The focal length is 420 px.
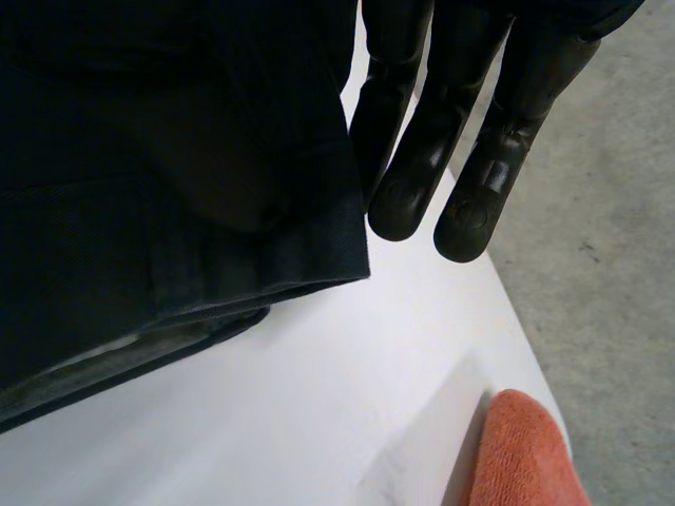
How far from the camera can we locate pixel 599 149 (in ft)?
1.481

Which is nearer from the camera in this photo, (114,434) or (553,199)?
(114,434)

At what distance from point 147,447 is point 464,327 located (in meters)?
0.300

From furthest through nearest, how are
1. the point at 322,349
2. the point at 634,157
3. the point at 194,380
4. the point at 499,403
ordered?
1. the point at 634,157
2. the point at 499,403
3. the point at 322,349
4. the point at 194,380

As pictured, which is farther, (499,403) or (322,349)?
(499,403)

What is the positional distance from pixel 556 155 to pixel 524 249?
117 millimetres

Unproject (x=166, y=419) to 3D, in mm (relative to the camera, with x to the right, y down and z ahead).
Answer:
(-55, 56, 135)

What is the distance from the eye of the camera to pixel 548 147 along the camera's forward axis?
475 millimetres

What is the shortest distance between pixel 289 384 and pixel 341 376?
0.125ft

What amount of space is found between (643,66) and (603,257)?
203 millimetres

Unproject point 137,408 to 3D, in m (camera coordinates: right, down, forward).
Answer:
(-0.062, 0.050, 0.130)

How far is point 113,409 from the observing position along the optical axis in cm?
12.4

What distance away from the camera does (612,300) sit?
484 millimetres

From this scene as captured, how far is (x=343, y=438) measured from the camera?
0.646 feet

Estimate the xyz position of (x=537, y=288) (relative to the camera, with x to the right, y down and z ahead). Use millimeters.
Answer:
(256, 49, 521)

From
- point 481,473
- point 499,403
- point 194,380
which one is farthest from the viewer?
point 499,403

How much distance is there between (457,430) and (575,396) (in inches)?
13.28

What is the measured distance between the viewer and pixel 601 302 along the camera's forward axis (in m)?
0.489

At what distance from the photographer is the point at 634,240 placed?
0.458 meters

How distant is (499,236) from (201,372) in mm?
461

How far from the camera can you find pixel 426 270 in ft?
1.143

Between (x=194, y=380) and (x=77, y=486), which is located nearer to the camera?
(x=77, y=486)

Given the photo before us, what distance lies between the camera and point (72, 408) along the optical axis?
0.116 m
